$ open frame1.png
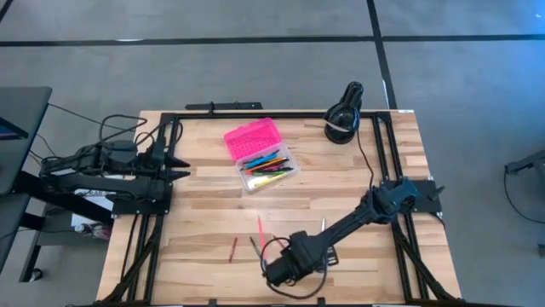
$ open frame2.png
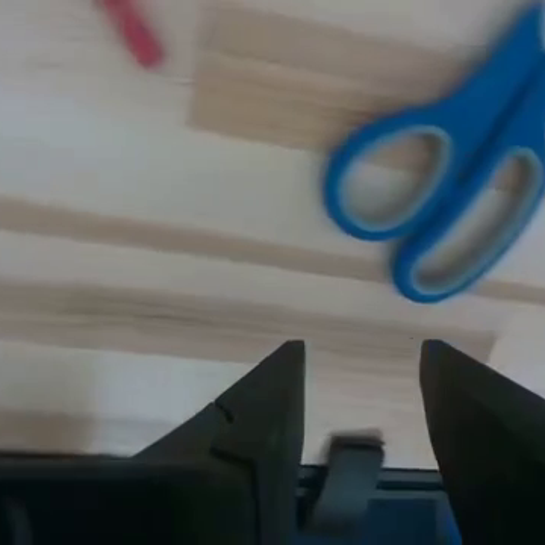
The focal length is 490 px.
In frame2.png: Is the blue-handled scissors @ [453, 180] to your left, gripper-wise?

no

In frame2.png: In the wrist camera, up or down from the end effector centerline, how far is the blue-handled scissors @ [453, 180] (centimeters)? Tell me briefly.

2.7 cm up in the wrist view.

